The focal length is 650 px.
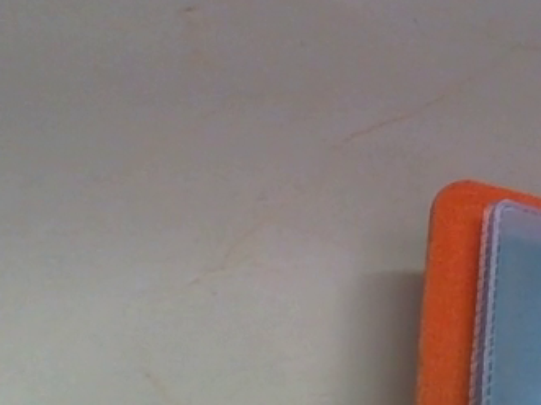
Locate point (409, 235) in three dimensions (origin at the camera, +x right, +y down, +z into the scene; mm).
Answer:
(31, 8, 141)

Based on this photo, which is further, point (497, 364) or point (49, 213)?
point (49, 213)

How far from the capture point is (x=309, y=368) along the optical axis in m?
0.13

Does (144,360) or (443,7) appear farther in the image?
(443,7)

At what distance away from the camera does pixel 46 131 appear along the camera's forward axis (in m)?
0.14

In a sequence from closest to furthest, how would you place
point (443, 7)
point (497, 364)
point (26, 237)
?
point (497, 364)
point (26, 237)
point (443, 7)

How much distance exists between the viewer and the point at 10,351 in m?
0.13

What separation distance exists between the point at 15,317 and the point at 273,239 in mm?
52

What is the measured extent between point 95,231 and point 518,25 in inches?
4.40

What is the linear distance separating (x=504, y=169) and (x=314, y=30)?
5.5 centimetres

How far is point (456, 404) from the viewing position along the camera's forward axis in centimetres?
11.0

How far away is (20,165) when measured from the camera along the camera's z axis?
5.35 inches

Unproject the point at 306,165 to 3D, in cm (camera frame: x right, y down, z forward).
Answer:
(0.8, -0.8, 14.2)

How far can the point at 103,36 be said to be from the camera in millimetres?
144

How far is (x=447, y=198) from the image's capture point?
119 mm

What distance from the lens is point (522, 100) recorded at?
0.500ft

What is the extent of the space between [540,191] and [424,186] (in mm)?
30

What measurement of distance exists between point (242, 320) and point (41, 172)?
0.164ft

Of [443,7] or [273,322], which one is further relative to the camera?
[443,7]

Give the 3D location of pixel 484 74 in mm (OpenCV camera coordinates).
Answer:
(52, -31, 153)

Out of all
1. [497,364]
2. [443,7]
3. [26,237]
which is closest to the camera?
[497,364]

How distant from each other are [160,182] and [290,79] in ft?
0.12

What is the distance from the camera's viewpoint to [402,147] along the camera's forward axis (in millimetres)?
146
